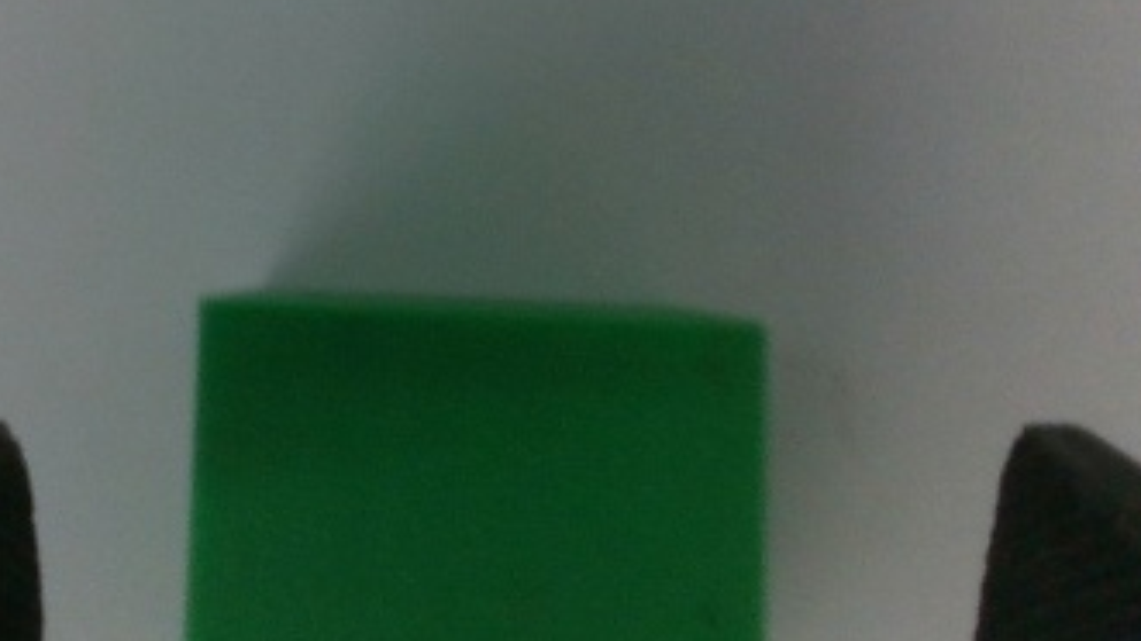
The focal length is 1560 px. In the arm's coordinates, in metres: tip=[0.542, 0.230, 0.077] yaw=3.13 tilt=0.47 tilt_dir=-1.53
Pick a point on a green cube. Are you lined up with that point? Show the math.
Green cube: pixel (477, 518)
Spot straight below the gripper: (501, 515)
Gap right in the image: about -0.002 m
Gap up in the image: about 0.000 m
Image right, in the arm's axes = (cos(yaw), sin(yaw)) = (cos(3.13), sin(3.13)) = (-1.000, 0.012)
Image up, in the arm's axes = (-sin(yaw), cos(yaw)) = (-0.012, -1.000)
Move = gap right * image right + gap up * image up = -0.002 * (-1.000, 0.012) + 0.000 * (-0.012, -1.000) = (0.002, 0.000) m
New position = tip + move = (0.542, 0.230) + (0.002, 0.000) = (0.544, 0.230) m
Distance to move = sqrt(0.002^2 + 0.000^2) = 0.002 m
Lined up (within 0.02 m)? 0.002 < 0.02, so yes
